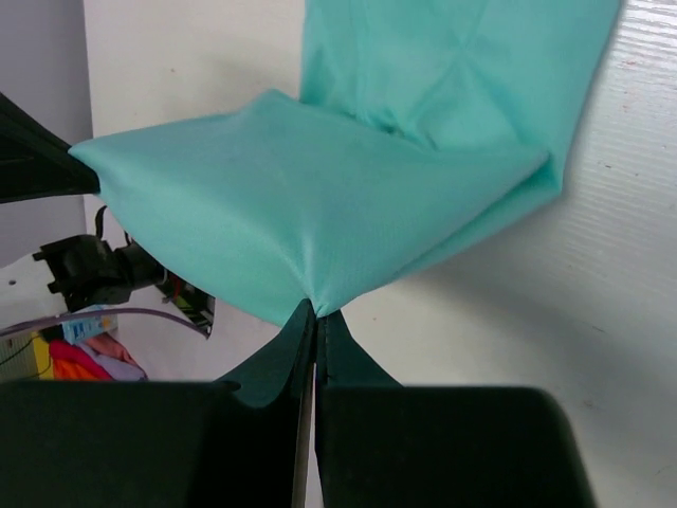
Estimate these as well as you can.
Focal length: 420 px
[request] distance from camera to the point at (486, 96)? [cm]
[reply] The picture puts the point at (486, 96) at a depth of 25 centimetres.
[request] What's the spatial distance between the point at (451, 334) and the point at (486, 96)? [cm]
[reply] The real-world distance between the point at (451, 334) and the point at (486, 96) is approximately 17 centimetres.
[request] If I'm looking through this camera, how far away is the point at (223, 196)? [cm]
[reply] The camera is separated from the point at (223, 196) by 20 centimetres.
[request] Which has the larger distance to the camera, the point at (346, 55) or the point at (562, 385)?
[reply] Depth comparison of the point at (346, 55) and the point at (562, 385): the farther is the point at (346, 55).
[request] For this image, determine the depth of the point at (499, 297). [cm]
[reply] The depth at the point at (499, 297) is 29 centimetres.
